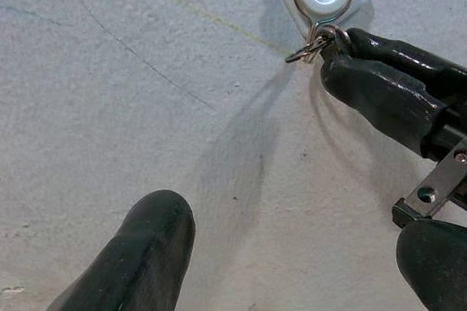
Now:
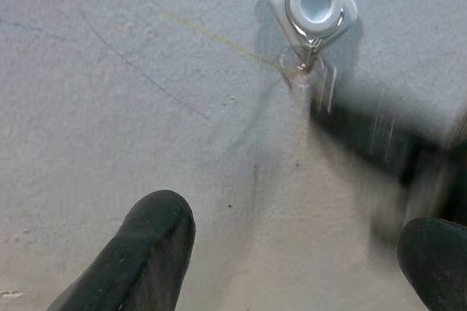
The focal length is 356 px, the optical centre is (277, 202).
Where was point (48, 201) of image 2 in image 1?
[48, 194]
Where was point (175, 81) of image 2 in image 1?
[177, 68]
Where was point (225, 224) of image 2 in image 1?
[230, 217]
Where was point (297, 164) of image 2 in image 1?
[304, 154]
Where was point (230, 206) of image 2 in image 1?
[235, 198]
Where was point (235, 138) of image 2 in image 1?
[240, 127]
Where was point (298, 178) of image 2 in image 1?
[305, 169]
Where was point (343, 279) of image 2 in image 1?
[351, 272]
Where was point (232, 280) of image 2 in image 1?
[238, 274]
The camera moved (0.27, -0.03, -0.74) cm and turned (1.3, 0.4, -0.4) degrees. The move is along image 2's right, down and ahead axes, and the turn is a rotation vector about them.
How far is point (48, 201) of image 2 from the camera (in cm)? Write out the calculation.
In image 1: (48, 194)
Lens distortion: small
Corrected for the turn = (48, 194) rotated by (-1.3, -0.4, 0.4) degrees = (45, 200)
Shift in x = 45 - 48 = -3 px, too small to triangulate
Estimated depth ≈ 20.3 cm
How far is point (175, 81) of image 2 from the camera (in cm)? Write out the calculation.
In image 1: (177, 68)
Lens distortion: small
Corrected for the turn = (177, 68) rotated by (-1.3, -0.4, 0.4) degrees = (176, 76)
Shift in y = 76 - 81 = -5 px, too small to triangulate
Estimated depth ≈ 19.2 cm
